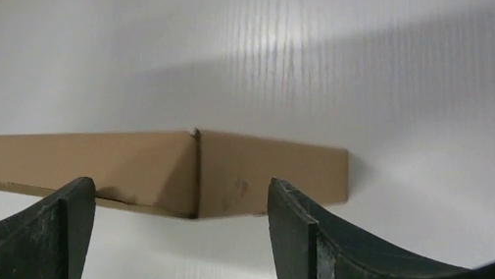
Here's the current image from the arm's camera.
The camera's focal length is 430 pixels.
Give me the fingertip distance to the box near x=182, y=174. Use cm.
0.7 cm

